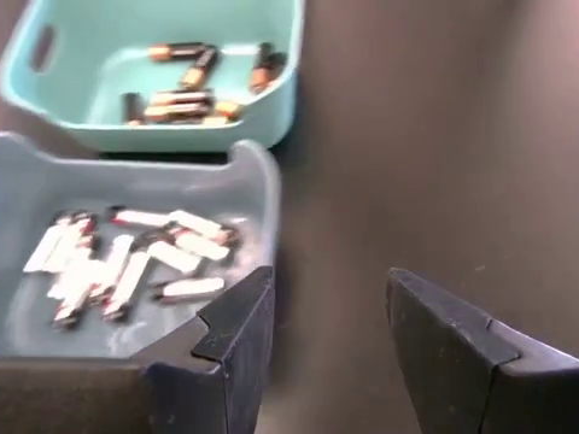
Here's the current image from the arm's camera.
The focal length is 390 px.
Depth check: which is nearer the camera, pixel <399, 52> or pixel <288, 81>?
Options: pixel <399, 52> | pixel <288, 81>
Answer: pixel <288, 81>
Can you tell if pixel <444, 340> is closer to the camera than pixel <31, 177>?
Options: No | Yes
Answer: Yes
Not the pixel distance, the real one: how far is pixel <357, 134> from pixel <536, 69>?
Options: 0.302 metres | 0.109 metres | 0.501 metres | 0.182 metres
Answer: 0.182 metres
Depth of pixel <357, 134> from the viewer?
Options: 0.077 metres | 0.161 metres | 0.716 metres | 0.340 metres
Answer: 0.340 metres
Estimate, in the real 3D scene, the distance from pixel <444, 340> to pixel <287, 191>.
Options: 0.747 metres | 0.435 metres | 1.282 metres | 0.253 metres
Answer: 0.253 metres
